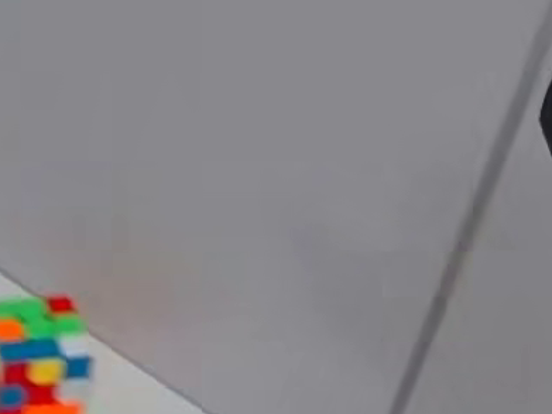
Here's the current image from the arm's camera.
Prompt: Point [500, 296] is how far from the camera? Report lengths in cm.
Response: 50.3 centimetres

Prompt: What depth does the camera see point [147, 214] at? Report lengths in cm.
Response: 59.6 centimetres

Prompt: What's the z-distance of point [246, 98] from the camera? Report lengths in cm.
Response: 53.1 centimetres

Prompt: Who's closer to the camera, point [44, 51] or point [414, 191]?
Response: point [414, 191]

Prompt: Point [528, 321] — depth? Report lengths in cm.
Response: 50.1 centimetres

Prompt: What's the distance from my viewpoint to point [520, 154]? Report lengths in cm.
Response: 47.1 centimetres

Prompt: need distance point [246, 98] to point [414, 191]
Report lengths in cm.
Response: 10.7 centimetres

